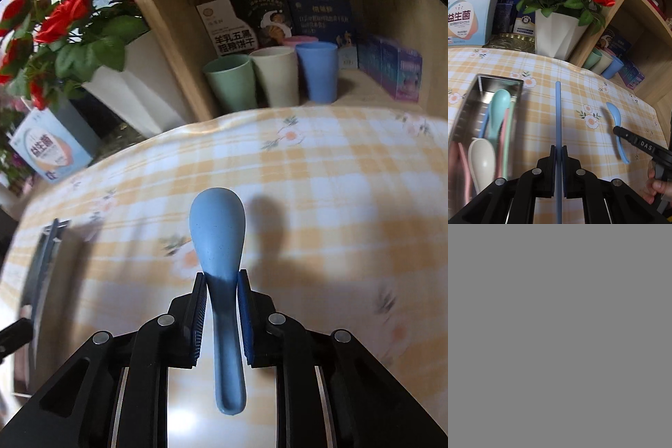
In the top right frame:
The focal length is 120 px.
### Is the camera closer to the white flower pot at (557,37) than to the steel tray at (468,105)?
No

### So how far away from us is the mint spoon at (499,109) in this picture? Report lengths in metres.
0.19 metres

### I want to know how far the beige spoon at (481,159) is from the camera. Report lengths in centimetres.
12 centimetres

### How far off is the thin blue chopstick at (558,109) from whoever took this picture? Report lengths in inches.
6 inches

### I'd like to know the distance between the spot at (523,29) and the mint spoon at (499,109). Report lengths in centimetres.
50 centimetres

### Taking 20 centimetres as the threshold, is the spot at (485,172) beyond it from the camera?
No

